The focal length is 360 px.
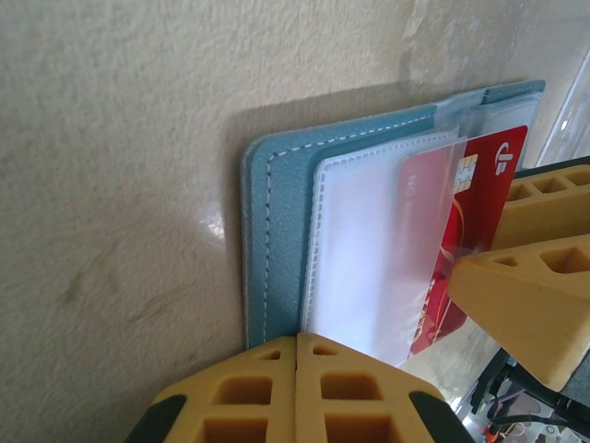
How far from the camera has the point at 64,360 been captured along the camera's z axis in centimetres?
5.5

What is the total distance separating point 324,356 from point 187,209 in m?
0.044

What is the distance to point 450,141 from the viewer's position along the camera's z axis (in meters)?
0.096

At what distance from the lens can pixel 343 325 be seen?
0.100 metres

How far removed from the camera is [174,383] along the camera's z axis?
0.068 metres

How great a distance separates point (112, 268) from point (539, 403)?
0.573 meters

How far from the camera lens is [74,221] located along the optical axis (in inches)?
1.92

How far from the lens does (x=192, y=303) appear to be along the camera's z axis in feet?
0.226

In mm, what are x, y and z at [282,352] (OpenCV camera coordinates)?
(-2, 30, 81)

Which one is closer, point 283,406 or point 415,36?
point 283,406

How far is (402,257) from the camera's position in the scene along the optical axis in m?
0.104

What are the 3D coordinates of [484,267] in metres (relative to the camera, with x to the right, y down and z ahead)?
(0.057, 0.014, 0.106)

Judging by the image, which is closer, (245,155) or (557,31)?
(245,155)

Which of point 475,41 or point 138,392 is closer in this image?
point 138,392

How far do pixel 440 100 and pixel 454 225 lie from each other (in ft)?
0.127

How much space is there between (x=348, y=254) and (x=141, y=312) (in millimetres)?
49

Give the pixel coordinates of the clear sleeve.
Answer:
[359,249]

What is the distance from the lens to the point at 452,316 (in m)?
0.144
